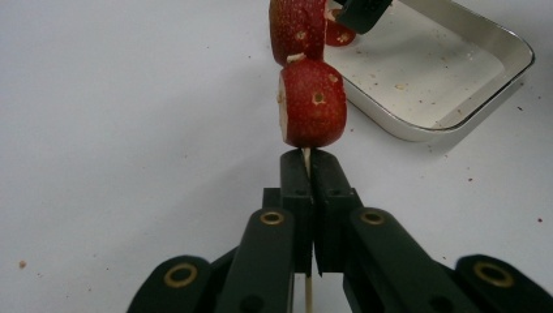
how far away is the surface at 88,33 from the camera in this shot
about 20.9 cm
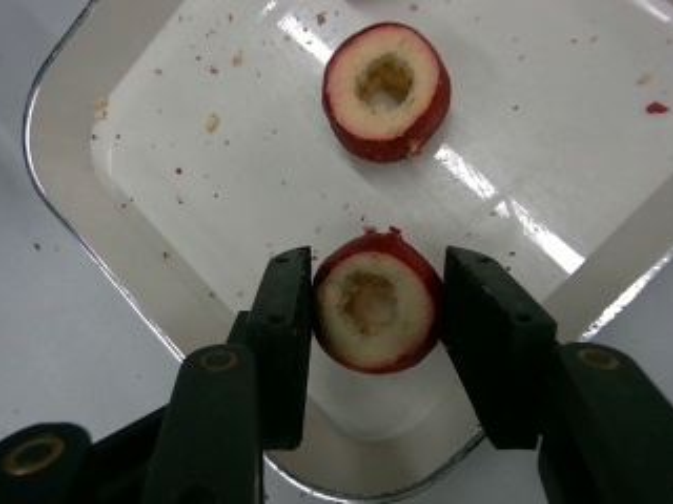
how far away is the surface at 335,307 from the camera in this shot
about 8.5 cm
